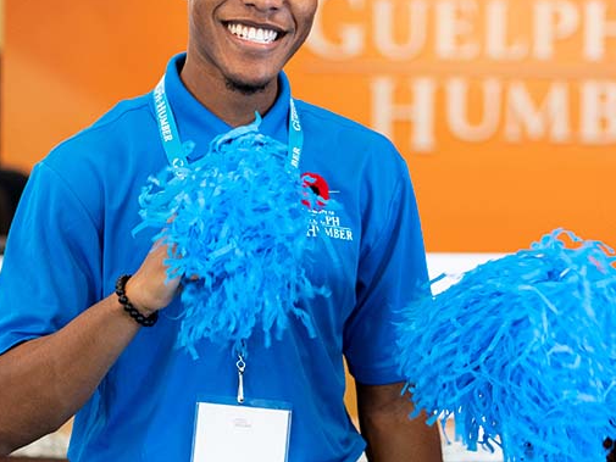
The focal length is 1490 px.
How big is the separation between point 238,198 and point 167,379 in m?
0.31

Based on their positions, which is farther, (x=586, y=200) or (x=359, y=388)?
(x=586, y=200)

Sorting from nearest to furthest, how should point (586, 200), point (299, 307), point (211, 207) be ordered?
point (211, 207)
point (299, 307)
point (586, 200)

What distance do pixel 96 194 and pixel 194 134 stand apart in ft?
0.46

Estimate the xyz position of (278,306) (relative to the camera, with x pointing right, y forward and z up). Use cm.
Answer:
(-3, 151, -8)

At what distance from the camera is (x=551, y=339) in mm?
1428

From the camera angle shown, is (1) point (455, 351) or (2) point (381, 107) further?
(2) point (381, 107)

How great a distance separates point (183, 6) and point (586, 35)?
1.69m

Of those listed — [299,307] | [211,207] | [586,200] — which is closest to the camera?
[211,207]

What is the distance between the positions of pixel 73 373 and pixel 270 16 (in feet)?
1.50

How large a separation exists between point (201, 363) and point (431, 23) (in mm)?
4315

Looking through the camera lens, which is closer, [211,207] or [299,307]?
[211,207]

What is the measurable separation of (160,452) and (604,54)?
14.0ft

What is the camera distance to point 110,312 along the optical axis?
1.54 m

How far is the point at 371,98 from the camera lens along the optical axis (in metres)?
5.90

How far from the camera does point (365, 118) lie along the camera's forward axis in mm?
5877

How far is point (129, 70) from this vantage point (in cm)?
627

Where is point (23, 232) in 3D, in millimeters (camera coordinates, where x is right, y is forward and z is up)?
(-314, 1705, -2)

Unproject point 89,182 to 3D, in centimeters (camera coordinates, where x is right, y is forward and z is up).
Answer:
(-24, 170, 5)

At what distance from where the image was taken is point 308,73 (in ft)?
19.6

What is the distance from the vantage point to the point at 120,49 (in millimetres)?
6280

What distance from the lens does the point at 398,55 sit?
231 inches

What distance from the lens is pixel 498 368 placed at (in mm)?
1448
